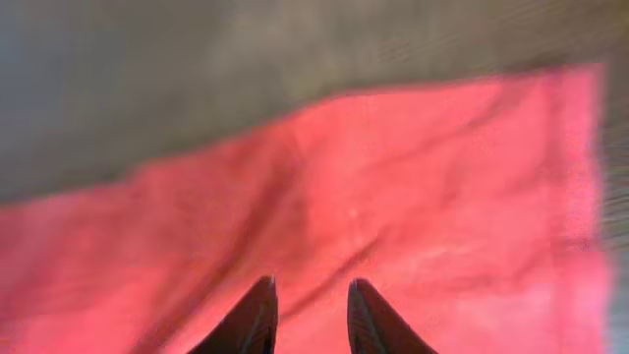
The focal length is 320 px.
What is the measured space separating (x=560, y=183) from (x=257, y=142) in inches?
5.25

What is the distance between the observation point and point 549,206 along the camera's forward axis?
0.13m

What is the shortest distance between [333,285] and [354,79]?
0.09 m

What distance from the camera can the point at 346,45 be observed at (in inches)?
5.80

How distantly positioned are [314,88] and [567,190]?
11.7 cm

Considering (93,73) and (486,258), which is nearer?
(486,258)

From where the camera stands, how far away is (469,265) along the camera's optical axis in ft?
0.45

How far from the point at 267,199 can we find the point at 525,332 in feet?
0.41

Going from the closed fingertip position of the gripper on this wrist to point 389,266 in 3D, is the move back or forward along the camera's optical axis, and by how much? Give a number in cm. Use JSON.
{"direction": "forward", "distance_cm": 4.6}

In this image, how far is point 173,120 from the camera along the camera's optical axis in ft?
0.52

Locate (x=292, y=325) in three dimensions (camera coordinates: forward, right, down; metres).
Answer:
(0.144, -0.009, 0.068)

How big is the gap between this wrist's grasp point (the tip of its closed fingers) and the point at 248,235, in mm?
65

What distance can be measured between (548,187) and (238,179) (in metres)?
0.14

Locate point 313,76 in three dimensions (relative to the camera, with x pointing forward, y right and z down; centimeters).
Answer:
(14.9, 0.1, -4.6)

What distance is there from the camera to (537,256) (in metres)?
0.13

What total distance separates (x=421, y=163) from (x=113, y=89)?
15.8 centimetres

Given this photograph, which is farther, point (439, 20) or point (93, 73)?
point (93, 73)

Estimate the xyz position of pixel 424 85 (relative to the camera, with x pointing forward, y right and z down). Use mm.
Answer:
(142, 50, -41)

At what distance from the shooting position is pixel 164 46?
16.1cm

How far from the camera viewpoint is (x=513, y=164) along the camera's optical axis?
5.35 inches

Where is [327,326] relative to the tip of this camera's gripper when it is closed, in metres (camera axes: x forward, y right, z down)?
(0.048, 0.007, 0.033)

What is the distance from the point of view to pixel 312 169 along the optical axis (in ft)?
0.49

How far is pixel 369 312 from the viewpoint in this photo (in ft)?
0.23

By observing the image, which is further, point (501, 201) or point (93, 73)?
point (93, 73)

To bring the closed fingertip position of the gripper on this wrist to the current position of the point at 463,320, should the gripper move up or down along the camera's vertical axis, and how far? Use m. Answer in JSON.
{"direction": "down", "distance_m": 0.027}
